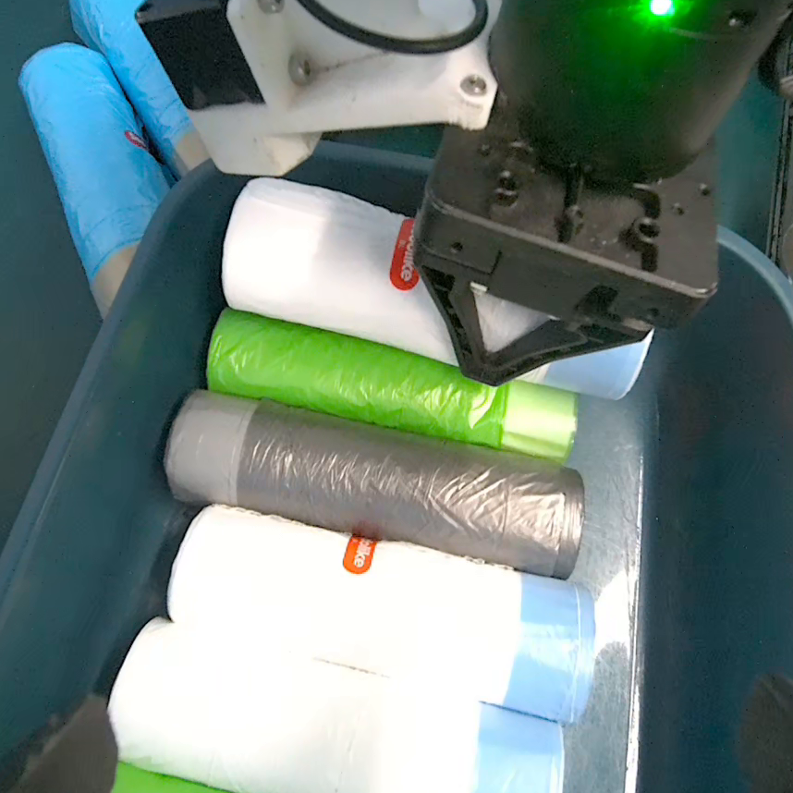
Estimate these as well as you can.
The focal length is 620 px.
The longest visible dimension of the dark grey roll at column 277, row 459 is 0.155 m.
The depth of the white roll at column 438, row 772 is 0.193 m.
